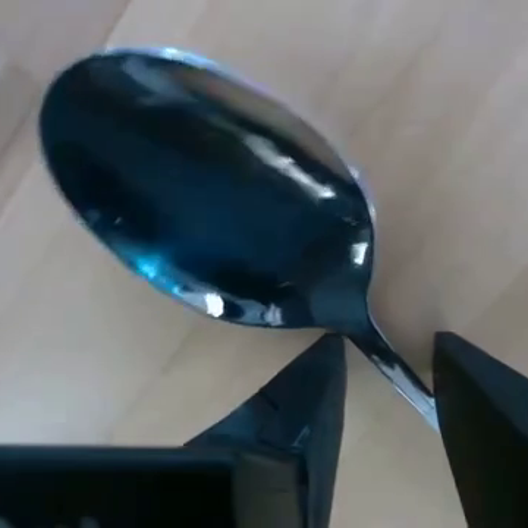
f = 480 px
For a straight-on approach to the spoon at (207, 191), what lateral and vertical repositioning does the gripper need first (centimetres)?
3.2 centimetres left, then 3.9 centimetres up
